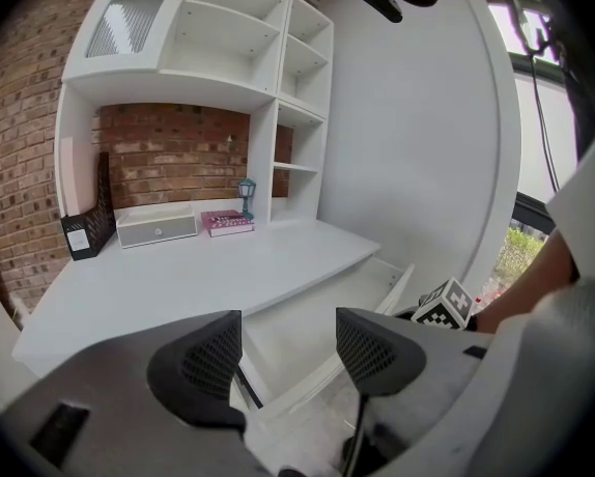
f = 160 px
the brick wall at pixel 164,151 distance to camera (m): 0.490
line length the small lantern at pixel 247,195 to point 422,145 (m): 0.801
